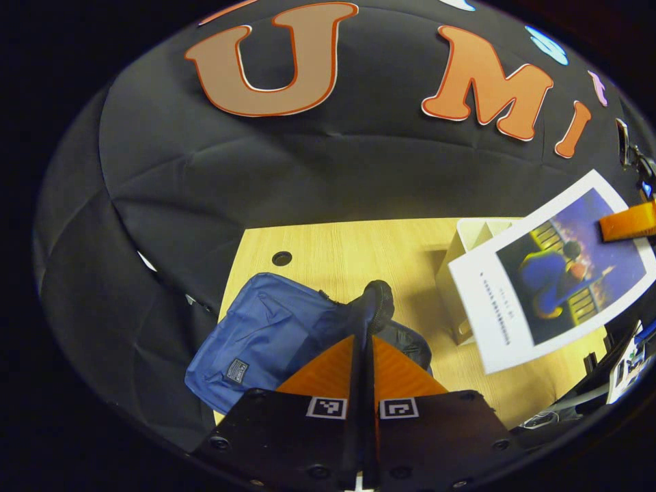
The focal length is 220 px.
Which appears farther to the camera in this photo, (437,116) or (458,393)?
(437,116)

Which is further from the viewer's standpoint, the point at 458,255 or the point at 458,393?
the point at 458,255

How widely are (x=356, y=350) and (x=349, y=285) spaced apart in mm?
397

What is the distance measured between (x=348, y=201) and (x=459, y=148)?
1.110ft

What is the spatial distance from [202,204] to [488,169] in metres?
0.798

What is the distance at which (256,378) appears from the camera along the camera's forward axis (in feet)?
0.906

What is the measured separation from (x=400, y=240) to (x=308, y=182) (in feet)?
1.034

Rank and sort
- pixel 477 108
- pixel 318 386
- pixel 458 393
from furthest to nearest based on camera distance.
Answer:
pixel 477 108, pixel 318 386, pixel 458 393

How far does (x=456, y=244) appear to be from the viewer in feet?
1.271

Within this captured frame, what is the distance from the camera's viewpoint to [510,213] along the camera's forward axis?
631 millimetres

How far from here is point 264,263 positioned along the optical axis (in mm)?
581

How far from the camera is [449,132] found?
373mm

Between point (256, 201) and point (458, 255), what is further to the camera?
point (256, 201)

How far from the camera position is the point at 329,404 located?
0.062 metres

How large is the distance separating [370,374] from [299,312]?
0.291 m

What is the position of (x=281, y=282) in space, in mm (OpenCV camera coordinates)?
(-89, 76, 396)

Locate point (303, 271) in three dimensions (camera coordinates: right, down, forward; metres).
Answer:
(-0.065, 0.074, 0.552)

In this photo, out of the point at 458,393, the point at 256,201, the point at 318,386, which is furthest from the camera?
the point at 256,201

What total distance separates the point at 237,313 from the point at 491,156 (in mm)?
724

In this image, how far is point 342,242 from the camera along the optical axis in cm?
61.6

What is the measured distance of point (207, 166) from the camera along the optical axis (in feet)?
1.410

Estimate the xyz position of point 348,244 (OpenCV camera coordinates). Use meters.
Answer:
(0.056, -0.005, 0.608)

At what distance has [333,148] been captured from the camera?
17.15 inches
